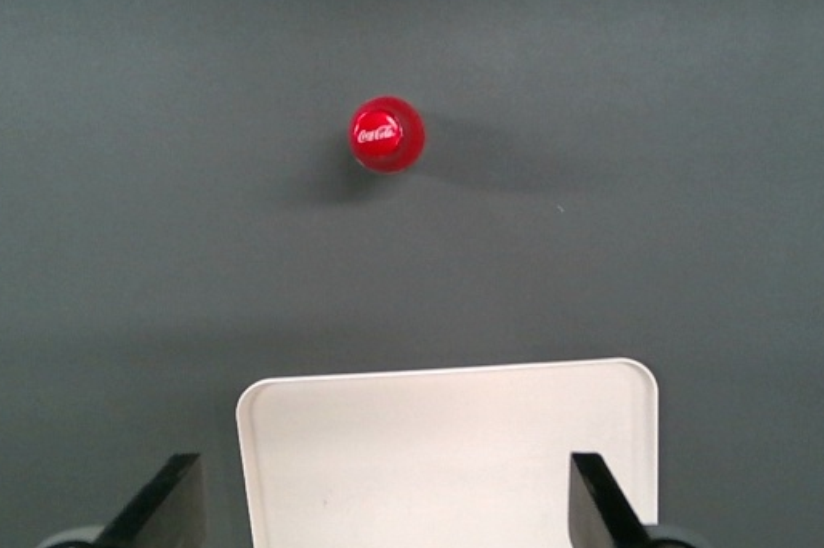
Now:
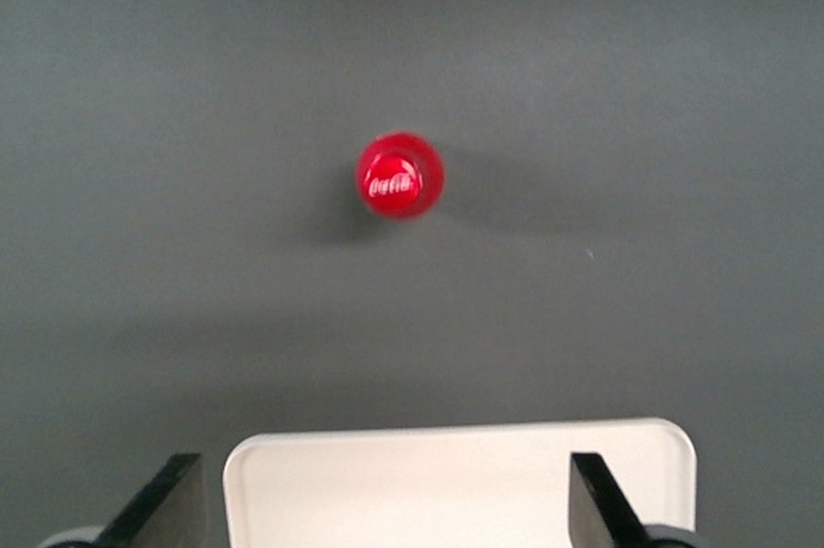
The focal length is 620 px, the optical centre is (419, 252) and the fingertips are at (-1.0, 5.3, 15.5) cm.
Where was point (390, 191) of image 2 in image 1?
[375, 139]
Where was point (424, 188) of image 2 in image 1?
[404, 138]
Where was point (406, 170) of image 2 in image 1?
[389, 123]
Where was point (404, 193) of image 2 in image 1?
[387, 139]
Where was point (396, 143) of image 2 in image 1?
[382, 103]
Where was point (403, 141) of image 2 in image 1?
[388, 102]
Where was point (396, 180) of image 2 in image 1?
[380, 130]
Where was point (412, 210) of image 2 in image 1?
[396, 160]
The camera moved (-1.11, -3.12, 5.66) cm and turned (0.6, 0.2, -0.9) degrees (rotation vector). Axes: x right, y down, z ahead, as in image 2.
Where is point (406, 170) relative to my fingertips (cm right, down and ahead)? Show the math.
Same point in image 1: (389, 123)
Lens distortion: small
With the camera's turn undone = (389, 123) rotated by (-0.6, -0.2, 0.9) degrees = (389, 129)
Disparity in y = 129 − 170 = -41 px
Pixels from centre = 129 − 252 = -123 px
Depth = (focal length × move down − pixels from centre × move ahead) ÷ disparity = (620 × (-3.12) − (-123) × 5.66) ÷ (-41) = (-1934.4 − (-696.18)) ÷ (-41) = -1238.22 ÷ (-41) = 30.2 cm
Right of the camera = (x − centre x) × depth ÷ focal length = (406 − 419) × 30.2 ÷ 620 = -0.6 cm
Down from the camera = (y − centre y) × depth ÷ focal length = (170 − 252) × 30.2 ÷ 620 = -4.0 cm
Offset = (right, down, depth) − fingertips = (-0.6, -4.0, 30.2) − (-1.0, 5.3, 15.5) = (0.4, -9.3, 14.7) cm
Between the fingers? no
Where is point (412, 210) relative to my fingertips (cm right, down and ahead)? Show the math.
Same point in image 1: (396, 160)
Lens distortion: small
With the camera's turn undone = (396, 160) rotated by (-0.6, -0.2, 0.9) degrees = (395, 166)
Disparity in y = 166 − 210 = -44 px
Pixels from centre = 166 − 252 = -86 px
Depth = (focal length × move down − pixels from centre × move ahead) ÷ disparity = (620 × (-3.12) − (-86) × 5.66) ÷ (-44) = (-1934.4 − (-486.76)) ÷ (-44) = -1447.64 ÷ (-44) = 32.9 cm
Right of the camera = (x − centre x) × depth ÷ focal length = (412 − 419) × 32.9 ÷ 620 = -0.4 cm
Down from the camera = (y − centre y) × depth ÷ focal length = (210 − 252) × 32.9 ÷ 620 = -2.2 cm
Offset = (right, down, depth) − fingertips = (-0.4, -2.2, 32.9) − (-1.0, 5.3, 15.5) = (0.6, -7.5, 17.4) cm
Between the fingers? no
